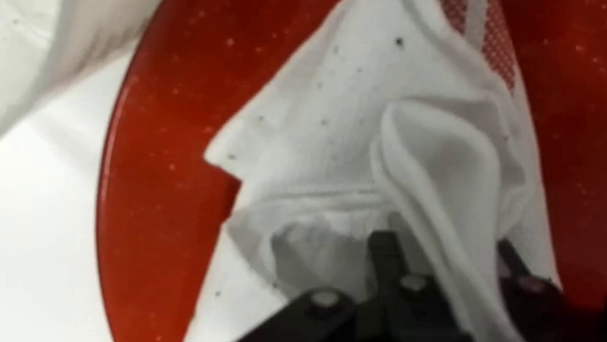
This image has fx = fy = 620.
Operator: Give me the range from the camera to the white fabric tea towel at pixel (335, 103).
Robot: 15 centimetres
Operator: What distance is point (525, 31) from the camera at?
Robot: 17 centimetres
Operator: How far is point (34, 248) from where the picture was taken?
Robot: 22 centimetres
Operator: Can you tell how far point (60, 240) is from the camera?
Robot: 22 centimetres
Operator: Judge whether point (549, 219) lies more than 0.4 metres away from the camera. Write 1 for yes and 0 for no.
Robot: 0
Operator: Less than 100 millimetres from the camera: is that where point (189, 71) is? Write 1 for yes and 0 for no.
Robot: 0
